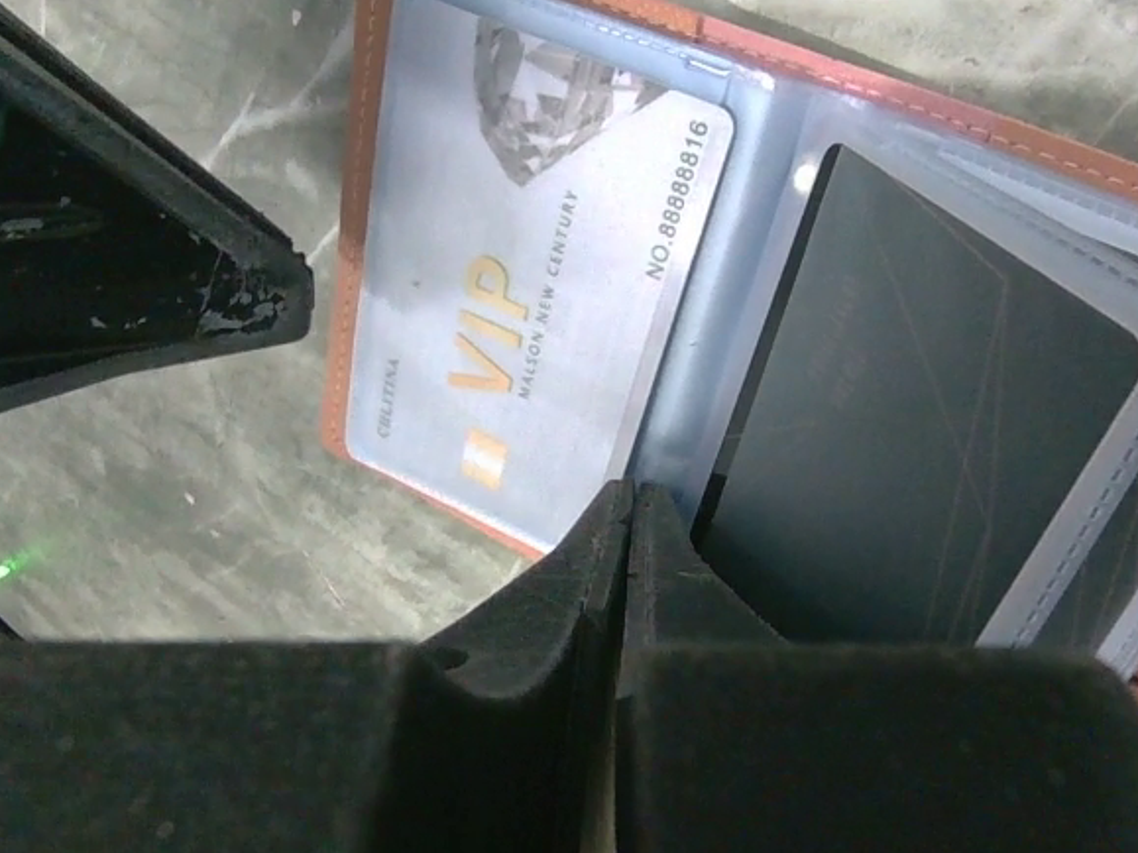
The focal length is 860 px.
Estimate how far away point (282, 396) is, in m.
0.189
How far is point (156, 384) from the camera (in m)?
0.207
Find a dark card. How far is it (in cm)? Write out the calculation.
Position in the image: (944, 378)
Edge pixels: (756, 354), (1042, 532)
Size in pixels = √((1042 − 756)² + (532 − 354)²) = 337 px
Actual size ≈ 4.5 cm
Depth = focal length × actual size / size in pixels = 860 × 4.5 / 337 = 11.5 cm
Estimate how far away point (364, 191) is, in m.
0.146
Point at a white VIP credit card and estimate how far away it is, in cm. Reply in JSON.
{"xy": [551, 160], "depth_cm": 13.0}
